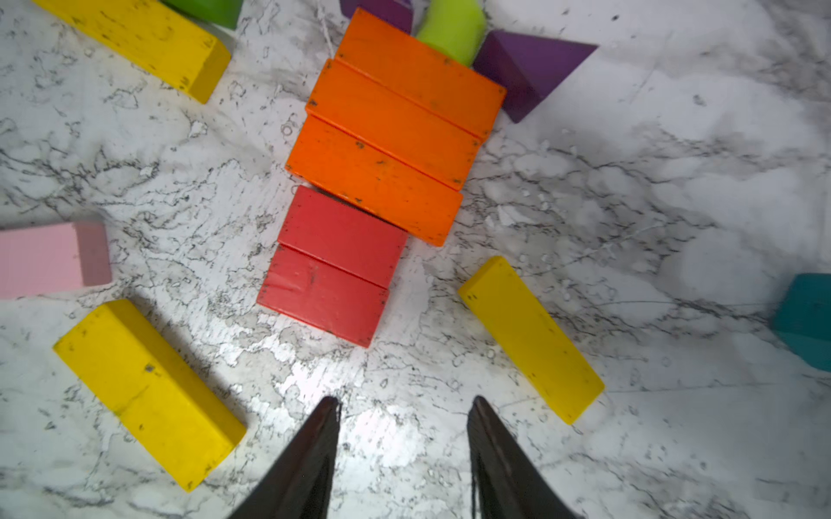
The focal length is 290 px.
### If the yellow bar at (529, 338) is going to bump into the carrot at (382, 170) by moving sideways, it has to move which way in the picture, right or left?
left

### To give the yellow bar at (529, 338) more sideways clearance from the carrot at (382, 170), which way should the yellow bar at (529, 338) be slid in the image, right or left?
right

